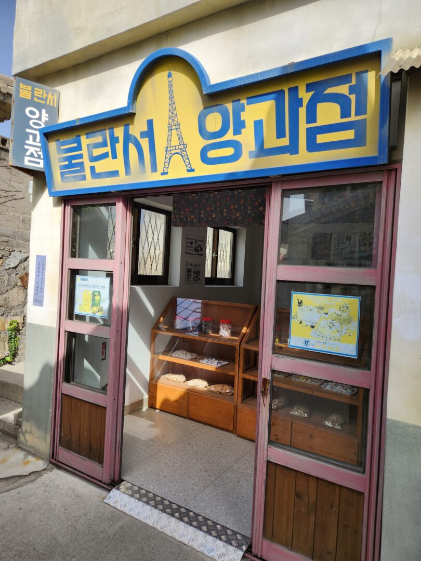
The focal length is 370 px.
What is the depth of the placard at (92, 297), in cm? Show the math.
Edges: (91, 276), (91, 317)
Actual span ≈ 30.9 cm
Span in pixels = 317 − 276 = 41 px
Distance from the camera = focal length × actual span ÷ span in pixels = 370 × 30.9 ÷ 41 = 278.9 cm
